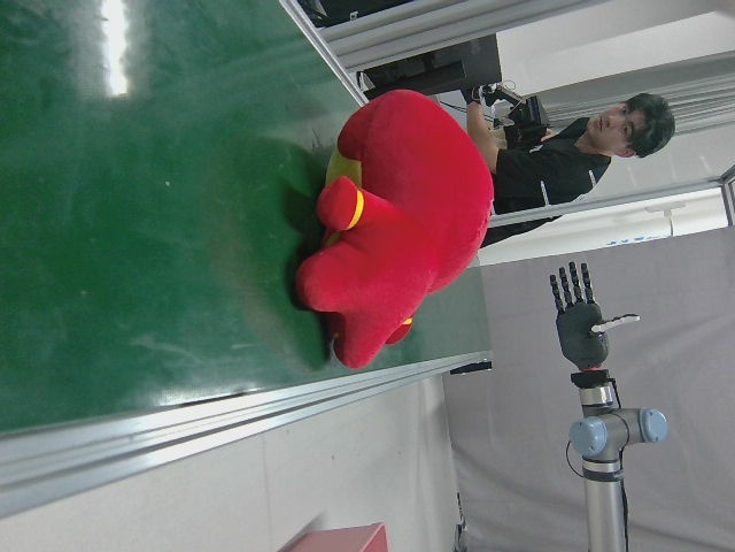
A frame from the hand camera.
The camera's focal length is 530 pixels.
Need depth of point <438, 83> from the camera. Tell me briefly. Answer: 118.8 centimetres, roughly.
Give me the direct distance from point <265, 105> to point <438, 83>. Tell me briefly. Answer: About 96.6 centimetres, straight-line.
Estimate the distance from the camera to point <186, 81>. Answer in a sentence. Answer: I'd estimate 23.2 centimetres.
